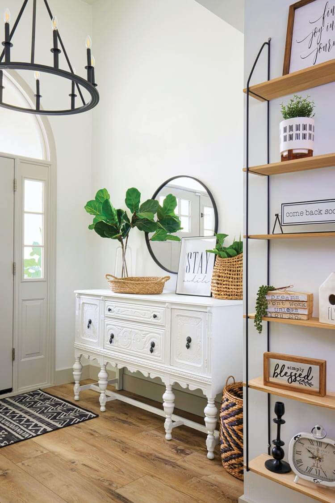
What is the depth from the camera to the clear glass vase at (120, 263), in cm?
379.5
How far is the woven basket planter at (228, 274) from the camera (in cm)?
268.9
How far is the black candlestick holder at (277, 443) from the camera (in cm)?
178.2
